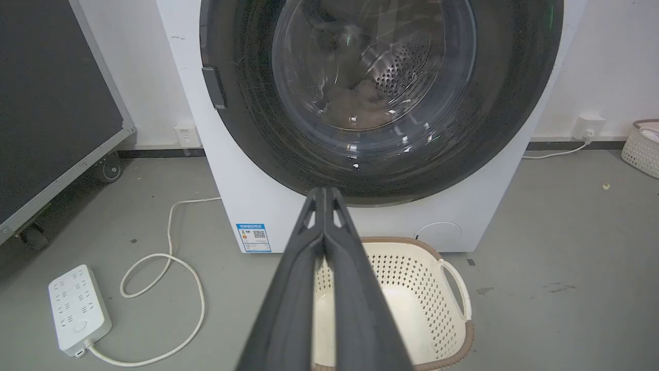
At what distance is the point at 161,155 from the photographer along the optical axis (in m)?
1.151

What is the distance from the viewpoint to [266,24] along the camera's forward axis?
1.151ft

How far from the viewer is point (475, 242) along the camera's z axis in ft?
2.030

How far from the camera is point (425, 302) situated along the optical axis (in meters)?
0.537

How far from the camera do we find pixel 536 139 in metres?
1.015

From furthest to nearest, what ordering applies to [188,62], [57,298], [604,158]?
1. [604,158]
2. [57,298]
3. [188,62]

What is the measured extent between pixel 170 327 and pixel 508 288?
0.791 metres

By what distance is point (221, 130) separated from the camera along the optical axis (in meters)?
0.447

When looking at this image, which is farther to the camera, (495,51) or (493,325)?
(493,325)

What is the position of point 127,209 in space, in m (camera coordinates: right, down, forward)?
(-0.715, 0.105, 0.878)

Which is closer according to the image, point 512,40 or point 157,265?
point 512,40

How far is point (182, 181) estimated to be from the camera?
0.998 metres

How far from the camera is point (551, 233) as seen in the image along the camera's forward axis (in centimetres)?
71.2

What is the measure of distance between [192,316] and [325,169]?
1.518ft

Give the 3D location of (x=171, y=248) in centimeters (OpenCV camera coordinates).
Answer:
(-45.8, 20.0, 72.4)

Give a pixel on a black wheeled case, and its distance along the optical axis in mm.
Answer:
(52,102), 723 mm

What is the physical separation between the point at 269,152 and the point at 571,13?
1.621 ft

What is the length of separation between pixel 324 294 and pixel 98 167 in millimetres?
1026
